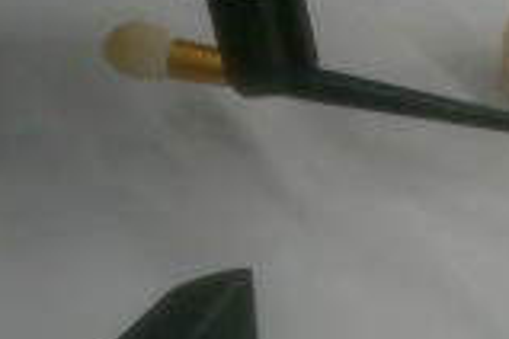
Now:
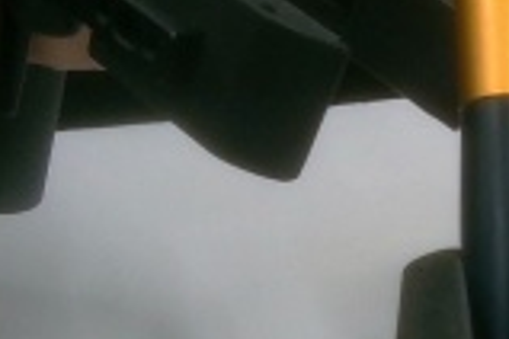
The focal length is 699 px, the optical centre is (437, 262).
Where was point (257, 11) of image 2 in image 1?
moved
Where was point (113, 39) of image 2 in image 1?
moved
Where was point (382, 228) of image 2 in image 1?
hidden
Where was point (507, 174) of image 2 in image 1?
moved
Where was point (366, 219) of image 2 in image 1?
hidden
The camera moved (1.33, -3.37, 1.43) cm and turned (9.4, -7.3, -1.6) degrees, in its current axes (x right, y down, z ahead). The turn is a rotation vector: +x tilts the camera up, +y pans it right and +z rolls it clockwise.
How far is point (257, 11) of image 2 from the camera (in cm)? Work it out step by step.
Match in image 1: it moved, so can't triangulate
Estimated depth ≈ 8.9 cm
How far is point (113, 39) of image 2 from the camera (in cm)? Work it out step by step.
Match in image 1: it moved, so can't triangulate
Estimated depth ≈ 10.3 cm
